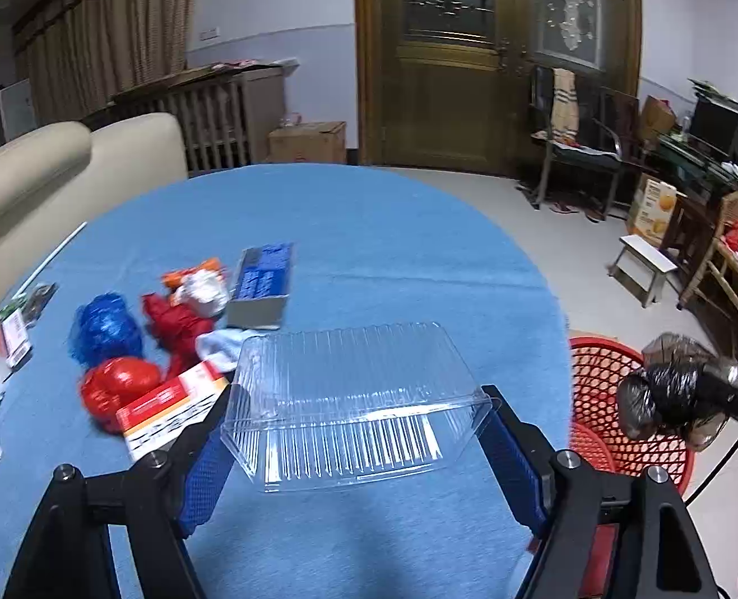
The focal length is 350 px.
From this vantage point, how far off is the spot at <458, 152> (m)? Roughly is fine.

Roughly 2.5 m.

Looking at this photo, would you say the spot at <432, 590> is nearer to the camera than the spot at <519, 130>?

Yes

Tell me the distance from the viewpoint to the spot at <275, 125>. Report lengths in m. Roughly is fine.

Approximately 2.2 m.

Find the distance between the spot at <316, 99> and the camera. Report lengths in m. Roughly is fine.

I'd say 2.3 m.

